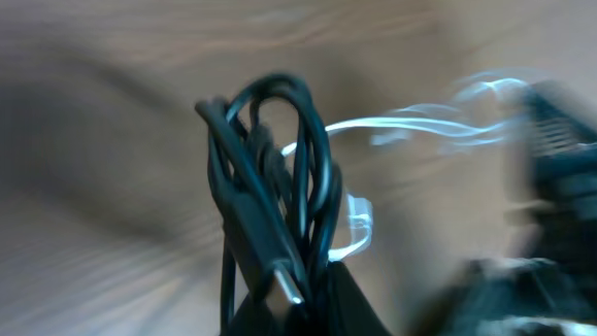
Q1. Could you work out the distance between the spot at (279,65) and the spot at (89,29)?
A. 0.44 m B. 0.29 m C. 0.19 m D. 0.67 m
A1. C

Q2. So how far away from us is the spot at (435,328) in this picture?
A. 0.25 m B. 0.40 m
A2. B

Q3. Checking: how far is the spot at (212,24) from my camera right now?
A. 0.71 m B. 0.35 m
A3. B

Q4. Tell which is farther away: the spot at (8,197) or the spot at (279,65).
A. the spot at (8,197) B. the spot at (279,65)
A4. B

